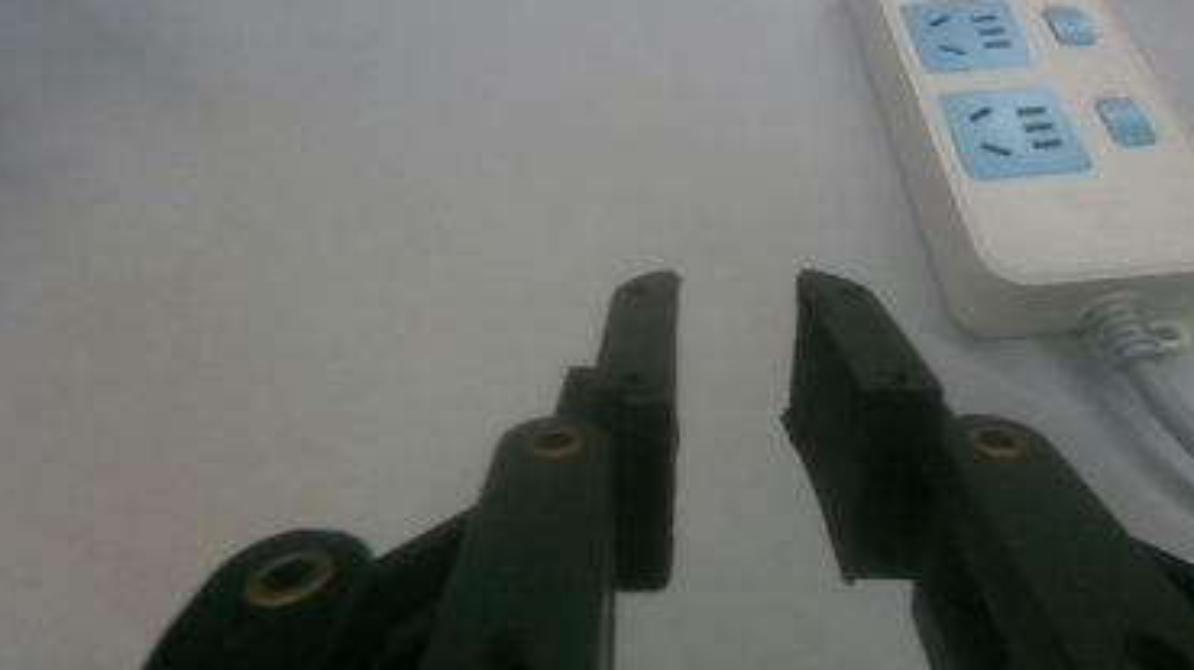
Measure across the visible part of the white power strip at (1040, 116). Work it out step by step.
Physical size ≈ 8.1 cm
Edges: (913, 200), (1135, 55)
Apparent size = √((1135 − 913)² + (200 − 55)²) = 265 px
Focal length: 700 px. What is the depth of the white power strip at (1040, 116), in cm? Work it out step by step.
Distance from the camera = focal length × physical size ÷ apparent size = 700 × 8.1 ÷ 265 = 21.4 cm
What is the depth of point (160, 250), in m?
0.224
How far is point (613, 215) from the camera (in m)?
0.224
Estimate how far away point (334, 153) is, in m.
0.244
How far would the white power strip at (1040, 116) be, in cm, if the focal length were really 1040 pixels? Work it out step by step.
Distance from the camera = focal length × physical size ÷ apparent size = 1040 × 8.1 ÷ 265 = 31.8 cm
